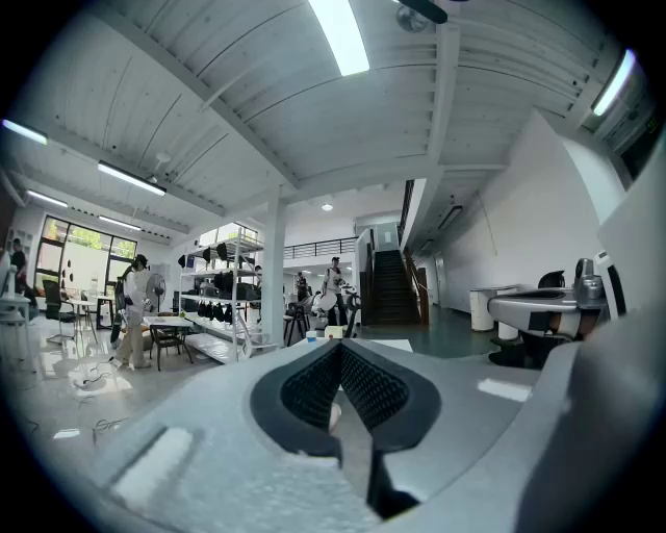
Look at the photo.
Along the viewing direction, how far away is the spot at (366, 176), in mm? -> Around 1915 mm.
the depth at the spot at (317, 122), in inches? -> Around 52.2 in.
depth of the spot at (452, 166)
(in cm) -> Around 156.7 cm.
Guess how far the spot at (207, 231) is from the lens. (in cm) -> Around 321.0 cm.
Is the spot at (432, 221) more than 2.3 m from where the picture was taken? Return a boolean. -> True
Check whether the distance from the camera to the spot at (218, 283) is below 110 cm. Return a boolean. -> False
